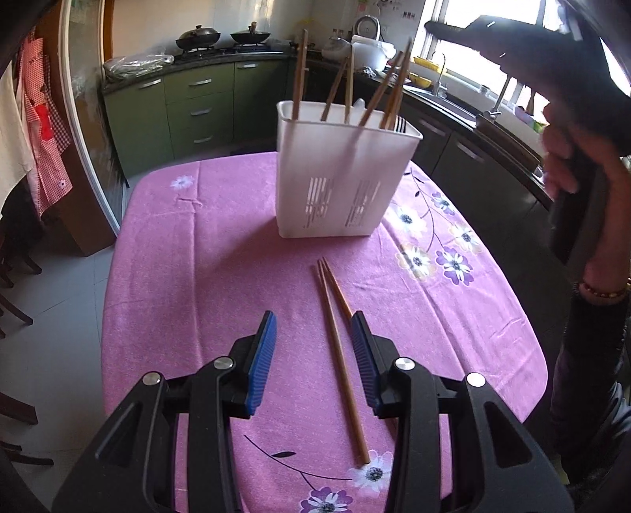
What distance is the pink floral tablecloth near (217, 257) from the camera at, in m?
approx. 0.276 metres
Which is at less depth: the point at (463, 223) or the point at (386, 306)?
the point at (386, 306)
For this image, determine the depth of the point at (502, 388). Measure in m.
approx. 0.210 metres
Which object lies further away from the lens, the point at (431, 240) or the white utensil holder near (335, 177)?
the point at (431, 240)
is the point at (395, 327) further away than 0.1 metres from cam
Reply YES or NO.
YES
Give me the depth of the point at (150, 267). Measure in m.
approx. 0.251 metres
